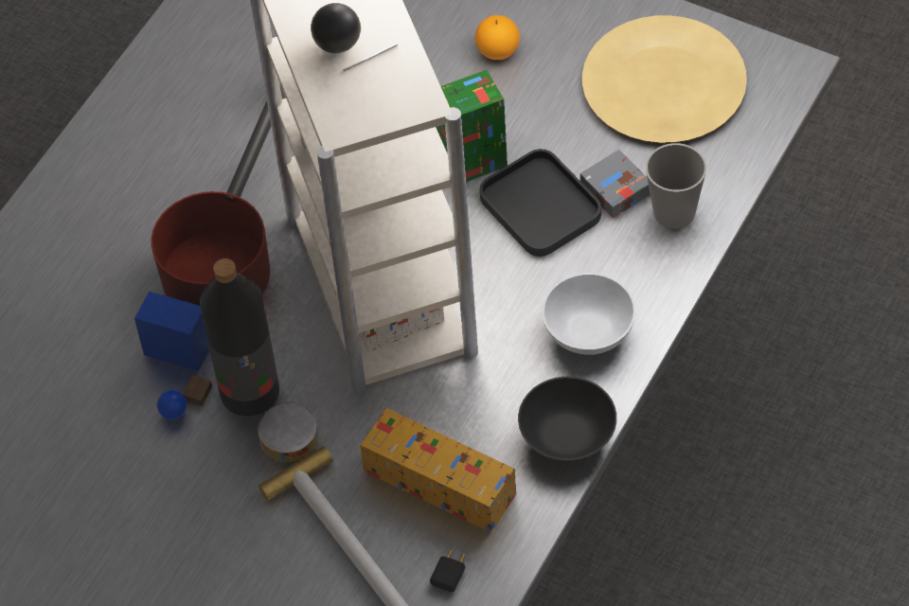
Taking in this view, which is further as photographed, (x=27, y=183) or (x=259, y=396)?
(x=27, y=183)

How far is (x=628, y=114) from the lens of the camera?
13.507 ft

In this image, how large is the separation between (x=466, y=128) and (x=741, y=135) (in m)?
0.45

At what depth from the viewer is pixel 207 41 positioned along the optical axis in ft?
13.96

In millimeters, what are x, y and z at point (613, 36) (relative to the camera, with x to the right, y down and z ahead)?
(252, -424, 4201)

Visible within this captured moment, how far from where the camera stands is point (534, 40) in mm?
4223

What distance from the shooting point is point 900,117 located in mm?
5149

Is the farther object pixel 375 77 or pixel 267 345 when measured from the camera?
pixel 267 345

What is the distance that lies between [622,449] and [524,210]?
2.793 ft

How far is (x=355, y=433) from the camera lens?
381.7 centimetres

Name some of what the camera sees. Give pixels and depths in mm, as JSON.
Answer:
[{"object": "hammer", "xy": [330, 519], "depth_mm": 3707}, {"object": "can", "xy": [288, 432], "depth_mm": 3782}]

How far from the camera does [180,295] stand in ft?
12.83

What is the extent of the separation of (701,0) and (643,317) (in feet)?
5.21

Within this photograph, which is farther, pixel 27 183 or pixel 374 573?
pixel 27 183

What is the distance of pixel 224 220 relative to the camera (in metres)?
4.01

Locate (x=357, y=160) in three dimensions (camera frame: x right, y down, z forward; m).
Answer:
(-0.131, -0.192, 3.565)

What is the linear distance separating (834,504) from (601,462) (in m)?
1.02

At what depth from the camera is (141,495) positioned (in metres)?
3.77
